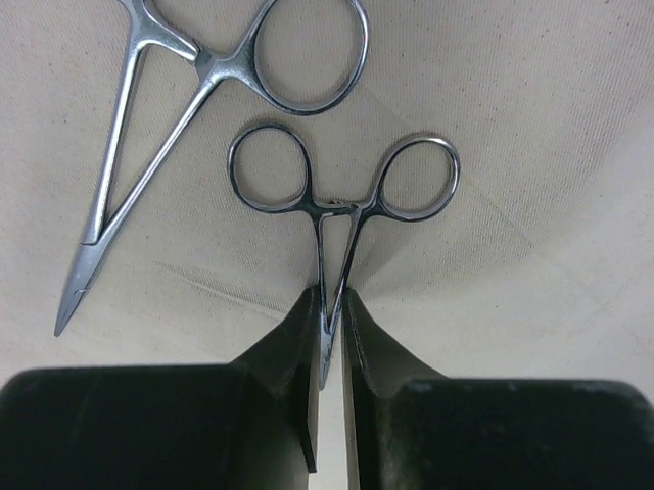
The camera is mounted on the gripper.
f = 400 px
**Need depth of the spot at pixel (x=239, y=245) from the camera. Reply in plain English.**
It's 13.1 cm away.

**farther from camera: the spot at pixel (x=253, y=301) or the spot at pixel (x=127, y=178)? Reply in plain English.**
The spot at pixel (x=253, y=301) is the farther one.

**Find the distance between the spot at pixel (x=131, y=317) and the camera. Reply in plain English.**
I'd estimate 15.1 cm.

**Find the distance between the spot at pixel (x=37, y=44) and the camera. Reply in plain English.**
Approximately 9.1 cm.

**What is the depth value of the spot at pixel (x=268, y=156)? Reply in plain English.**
11.1 cm or so.

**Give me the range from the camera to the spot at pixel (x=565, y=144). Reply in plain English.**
That's 11.2 cm.

